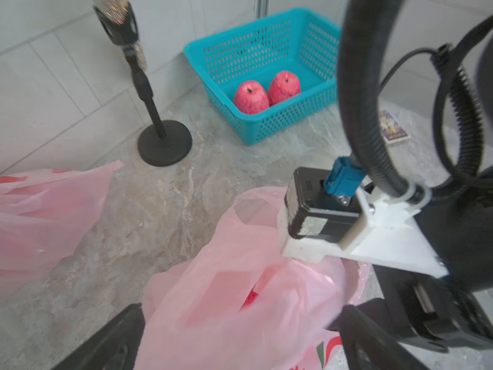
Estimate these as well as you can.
Measured sideways from the fingers, the position of the red apple at pixel column 252, row 102 is 17 mm to the right.
For the arm to point straight at the red apple at pixel column 252, row 102, its up/down shift in the gripper's own frame is 52 mm up.
Right now, the bag at pixel column 26, row 216 is 295 mm from the gripper tips.
Ignoring sideways offset, the red apple at pixel column 252, row 102 is ahead of the fingertips along the gripper's axis by 381 mm.
